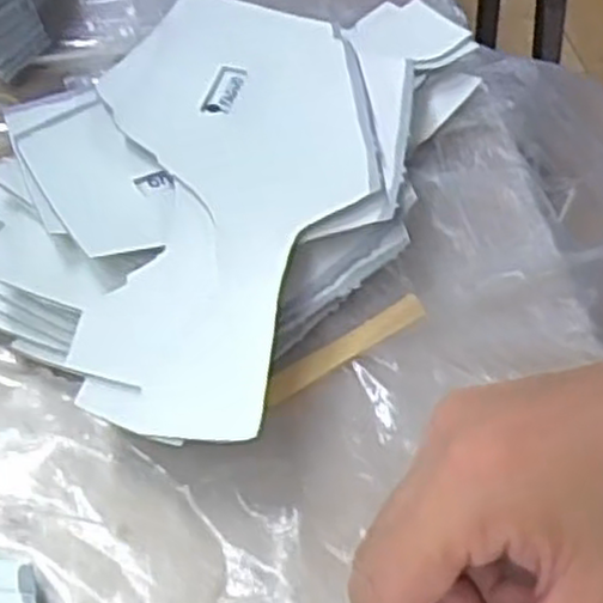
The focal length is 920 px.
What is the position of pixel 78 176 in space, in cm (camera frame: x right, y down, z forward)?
(-8.2, -4.6, 34.2)

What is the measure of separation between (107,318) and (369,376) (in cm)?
9.1

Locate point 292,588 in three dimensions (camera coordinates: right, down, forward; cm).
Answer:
(-0.3, 8.5, 27.3)

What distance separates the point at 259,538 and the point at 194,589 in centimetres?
2.4

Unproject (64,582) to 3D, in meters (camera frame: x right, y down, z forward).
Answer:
(-0.069, 0.082, 0.272)

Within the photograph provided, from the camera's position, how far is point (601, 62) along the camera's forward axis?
1.710 metres

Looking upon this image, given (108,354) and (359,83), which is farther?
(359,83)

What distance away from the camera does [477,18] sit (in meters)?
1.357

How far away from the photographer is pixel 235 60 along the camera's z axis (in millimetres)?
396

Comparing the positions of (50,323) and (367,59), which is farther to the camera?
(367,59)

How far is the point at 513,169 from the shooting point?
40.2 centimetres

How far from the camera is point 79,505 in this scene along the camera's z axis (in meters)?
0.290

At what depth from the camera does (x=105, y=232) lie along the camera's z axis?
12.66 inches

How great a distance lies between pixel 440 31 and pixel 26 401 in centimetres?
24.9

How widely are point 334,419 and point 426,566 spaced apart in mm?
98

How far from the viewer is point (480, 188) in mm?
390

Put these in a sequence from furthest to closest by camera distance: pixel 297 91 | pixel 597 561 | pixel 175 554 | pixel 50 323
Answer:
pixel 297 91, pixel 50 323, pixel 175 554, pixel 597 561

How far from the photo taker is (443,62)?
41.7cm

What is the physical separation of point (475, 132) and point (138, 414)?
8.39 inches

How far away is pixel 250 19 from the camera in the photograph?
1.373ft

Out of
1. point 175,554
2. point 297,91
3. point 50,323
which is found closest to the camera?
point 175,554

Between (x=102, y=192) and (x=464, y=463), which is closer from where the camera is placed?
(x=464, y=463)

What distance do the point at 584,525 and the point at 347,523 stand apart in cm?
8.8
